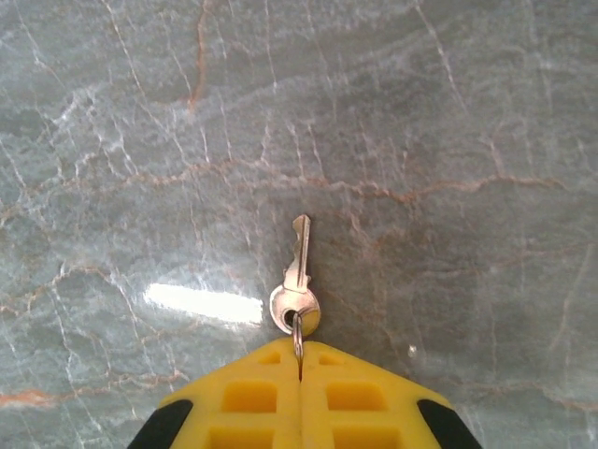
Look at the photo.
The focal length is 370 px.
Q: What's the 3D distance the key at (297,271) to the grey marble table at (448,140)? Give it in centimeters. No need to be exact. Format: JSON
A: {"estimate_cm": 5}
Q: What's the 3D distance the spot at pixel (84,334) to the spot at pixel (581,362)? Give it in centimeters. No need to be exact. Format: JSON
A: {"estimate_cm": 13}
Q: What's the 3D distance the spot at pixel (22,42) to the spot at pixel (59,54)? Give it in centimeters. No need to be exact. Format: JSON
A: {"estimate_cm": 1}
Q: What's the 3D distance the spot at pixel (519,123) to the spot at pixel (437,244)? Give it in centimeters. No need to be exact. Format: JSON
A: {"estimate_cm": 3}
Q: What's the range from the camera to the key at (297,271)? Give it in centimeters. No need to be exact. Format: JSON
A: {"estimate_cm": 9}
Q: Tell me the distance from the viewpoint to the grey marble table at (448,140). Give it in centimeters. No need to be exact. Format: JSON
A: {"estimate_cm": 8}
